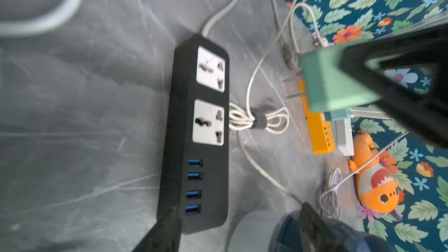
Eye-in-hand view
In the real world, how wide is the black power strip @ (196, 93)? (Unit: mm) 55 millimetres
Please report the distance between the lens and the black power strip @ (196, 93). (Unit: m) 0.163 metres
